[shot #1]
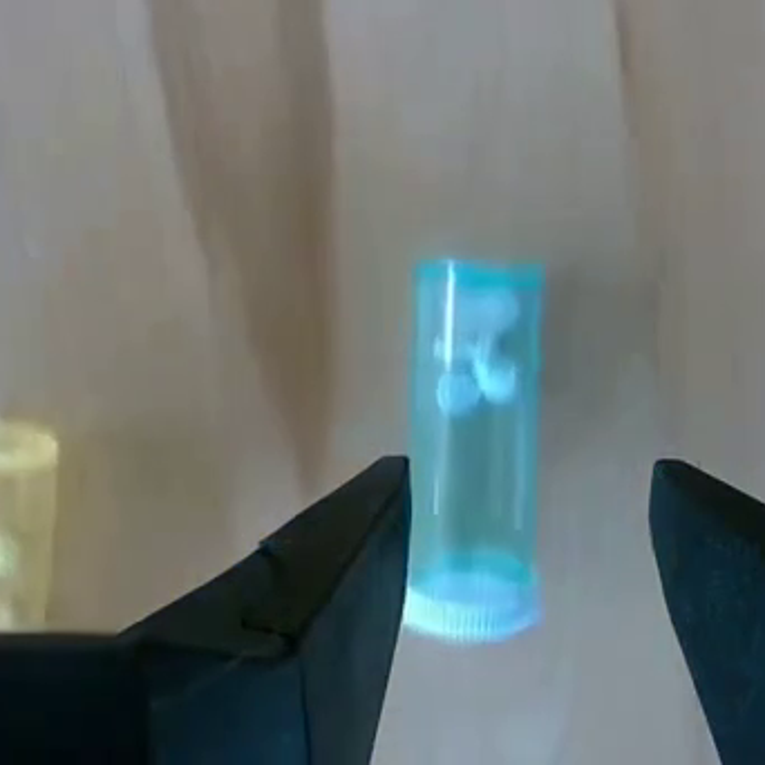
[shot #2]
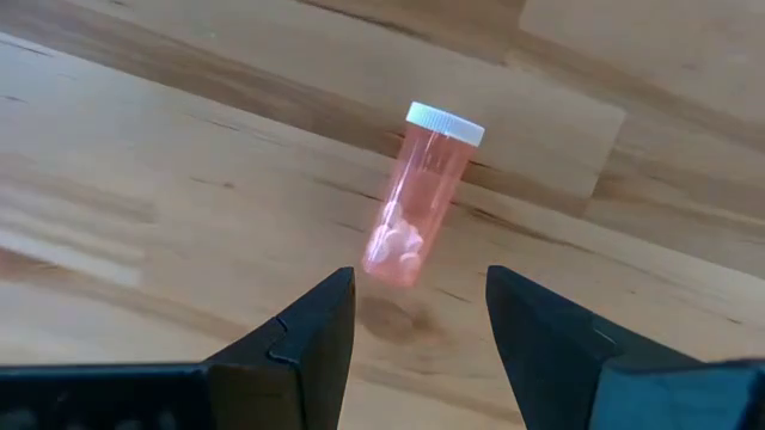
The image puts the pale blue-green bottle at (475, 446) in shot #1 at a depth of 0.131 metres.
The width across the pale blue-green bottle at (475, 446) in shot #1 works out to 0.024 metres.
